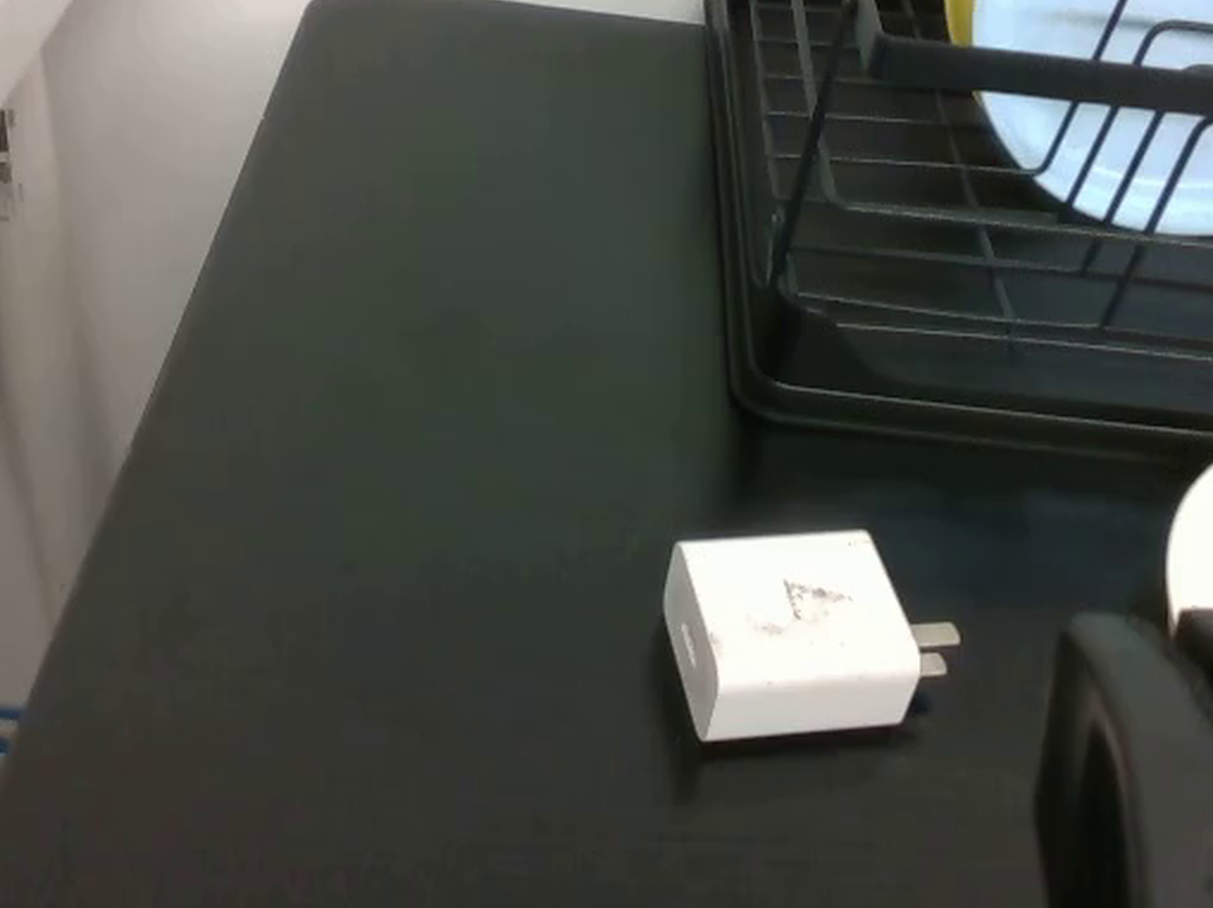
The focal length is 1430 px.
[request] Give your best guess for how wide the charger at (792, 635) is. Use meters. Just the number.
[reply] 0.060
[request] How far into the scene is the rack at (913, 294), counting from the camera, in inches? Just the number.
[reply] 19.7
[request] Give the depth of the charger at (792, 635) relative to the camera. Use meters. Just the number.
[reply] 0.358
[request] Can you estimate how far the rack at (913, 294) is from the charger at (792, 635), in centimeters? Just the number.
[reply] 18.0
